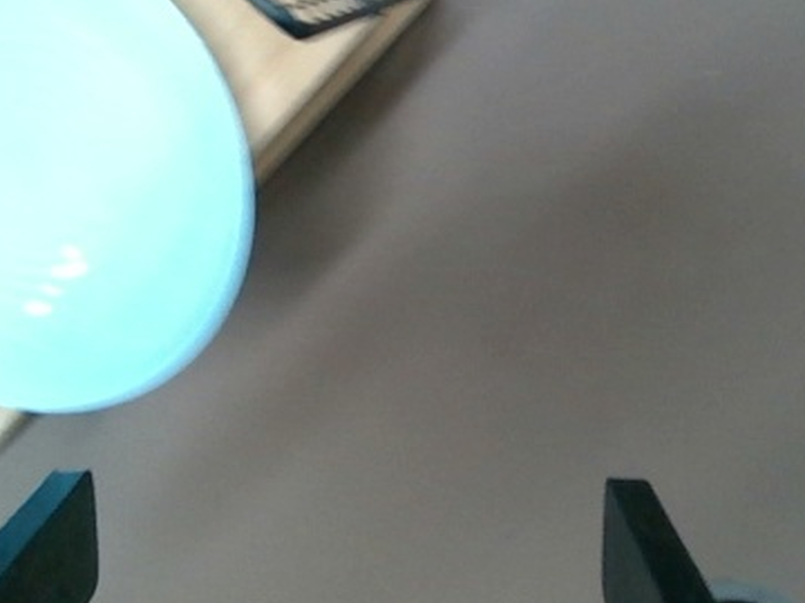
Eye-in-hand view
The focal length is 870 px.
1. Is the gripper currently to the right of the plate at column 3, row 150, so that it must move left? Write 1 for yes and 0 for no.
1
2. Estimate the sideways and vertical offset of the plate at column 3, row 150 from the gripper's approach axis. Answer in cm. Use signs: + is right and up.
-14.0, 5.3
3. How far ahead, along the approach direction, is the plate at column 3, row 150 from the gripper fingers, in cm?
16.5
